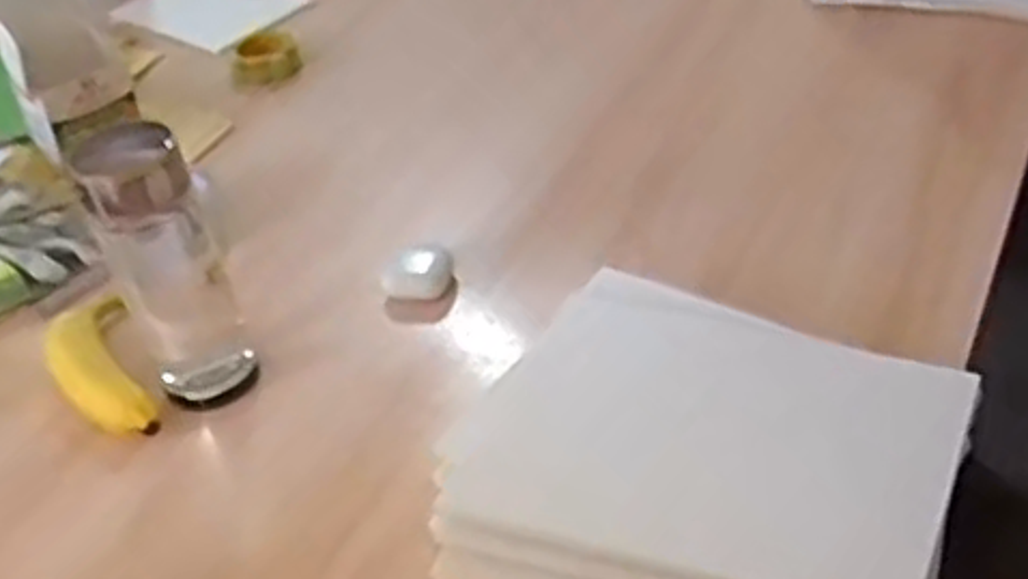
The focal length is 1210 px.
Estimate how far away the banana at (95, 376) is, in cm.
82.3
